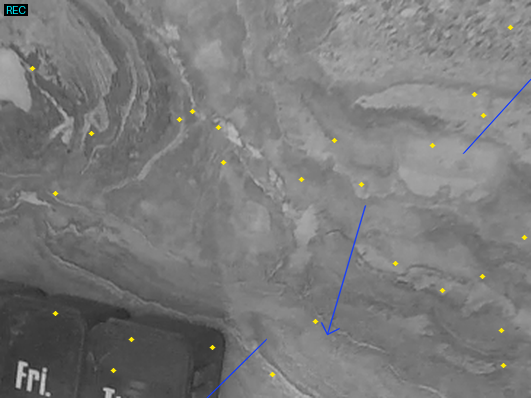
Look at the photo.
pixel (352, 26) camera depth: 14.2 cm
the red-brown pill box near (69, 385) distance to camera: 13.7 cm
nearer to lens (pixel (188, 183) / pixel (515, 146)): Pixel (515, 146)
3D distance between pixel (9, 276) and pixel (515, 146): 14.7 cm
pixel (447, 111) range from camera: 13.3 cm
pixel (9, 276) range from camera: 17.4 cm
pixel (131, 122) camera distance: 16.2 cm
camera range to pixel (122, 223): 16.2 cm
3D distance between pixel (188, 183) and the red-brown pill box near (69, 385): 5.9 cm
